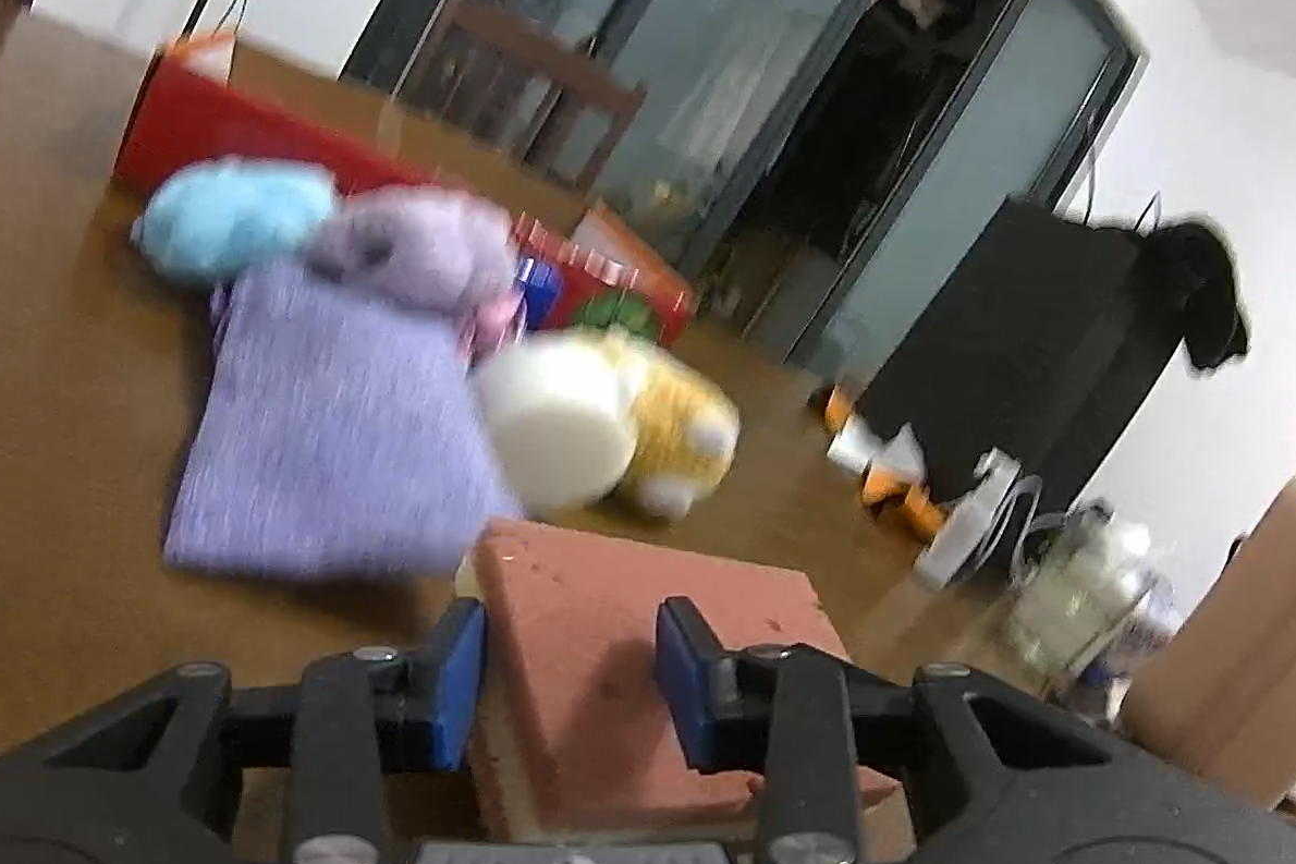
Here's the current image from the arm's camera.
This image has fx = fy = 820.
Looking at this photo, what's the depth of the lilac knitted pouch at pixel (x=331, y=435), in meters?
Around 0.219 meters
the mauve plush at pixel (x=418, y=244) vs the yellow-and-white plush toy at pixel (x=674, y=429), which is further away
The yellow-and-white plush toy
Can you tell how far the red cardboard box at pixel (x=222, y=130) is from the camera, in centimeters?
Around 34.3 centimeters
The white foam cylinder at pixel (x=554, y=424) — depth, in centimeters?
Around 27.3 centimeters
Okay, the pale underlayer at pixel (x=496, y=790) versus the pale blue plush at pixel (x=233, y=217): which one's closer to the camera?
The pale underlayer
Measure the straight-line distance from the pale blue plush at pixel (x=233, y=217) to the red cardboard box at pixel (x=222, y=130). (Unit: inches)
Around 3.3 inches
